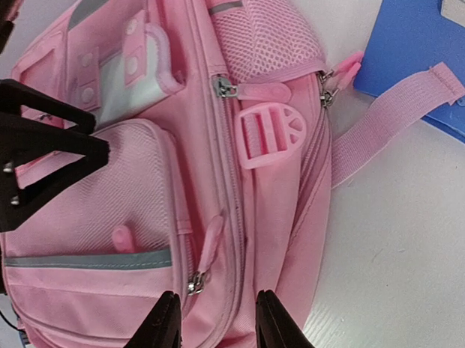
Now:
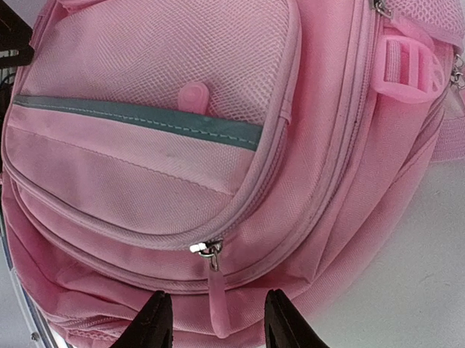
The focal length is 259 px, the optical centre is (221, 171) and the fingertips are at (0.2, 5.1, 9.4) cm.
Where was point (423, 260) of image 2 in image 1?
[367, 242]
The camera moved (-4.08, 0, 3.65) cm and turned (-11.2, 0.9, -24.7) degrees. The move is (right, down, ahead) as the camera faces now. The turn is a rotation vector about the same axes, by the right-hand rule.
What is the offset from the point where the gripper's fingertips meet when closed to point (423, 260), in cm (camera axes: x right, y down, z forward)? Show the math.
In image 1: (367, 242)
Lens distortion: too large to triangulate
Depth by eye ≈ 10.9 cm
Right of the camera ≈ 11.4 cm
Down from the camera ≈ 5.0 cm
From the fingertips = (right, down, depth) − fingertips = (11.4, 5.0, 10.9) − (0.2, 5.1, 9.4) = (11.2, -0.1, 1.5) cm
Would closing now pinch that exact spot? no
